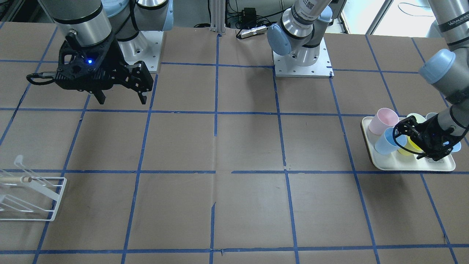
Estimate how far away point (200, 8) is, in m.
2.319
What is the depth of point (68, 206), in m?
0.773
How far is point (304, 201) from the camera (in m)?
0.820
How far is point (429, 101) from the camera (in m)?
1.043
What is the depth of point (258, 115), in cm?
98.0
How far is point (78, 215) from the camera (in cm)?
76.7
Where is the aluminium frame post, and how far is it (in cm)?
(218, 13), 110.9 cm
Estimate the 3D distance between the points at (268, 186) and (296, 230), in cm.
15.7
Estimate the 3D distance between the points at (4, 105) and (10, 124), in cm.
10.4
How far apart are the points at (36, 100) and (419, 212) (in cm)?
140.6
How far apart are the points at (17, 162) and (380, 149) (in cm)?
110.7
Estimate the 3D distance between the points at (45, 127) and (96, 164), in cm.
25.2
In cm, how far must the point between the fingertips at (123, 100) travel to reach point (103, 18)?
20.3
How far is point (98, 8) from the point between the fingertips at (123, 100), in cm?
22.0
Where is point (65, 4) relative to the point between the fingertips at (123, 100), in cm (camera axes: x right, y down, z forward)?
1.5, -10.3, -21.7
